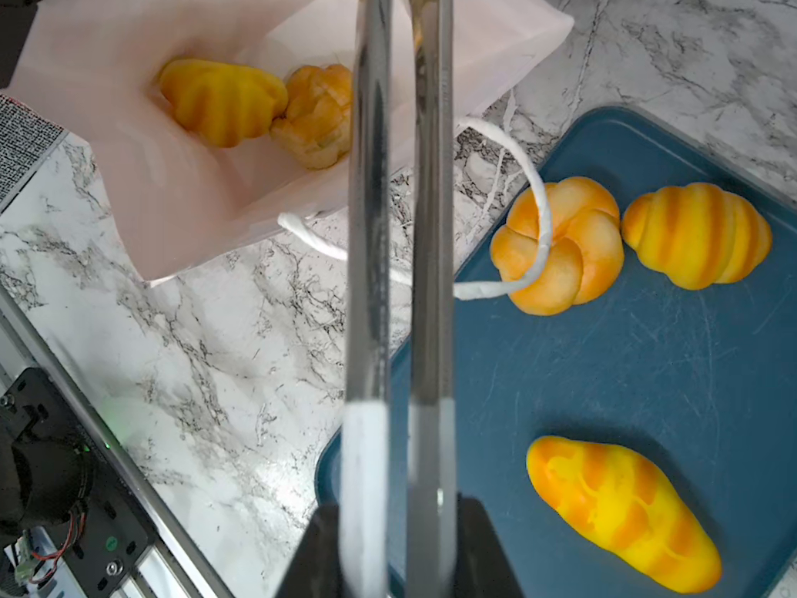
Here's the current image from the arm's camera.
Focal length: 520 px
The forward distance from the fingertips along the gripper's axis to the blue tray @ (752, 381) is 221 millimetres.
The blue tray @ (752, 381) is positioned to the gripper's right.
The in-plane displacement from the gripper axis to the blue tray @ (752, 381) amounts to 248 millimetres to the right and 151 millimetres down.
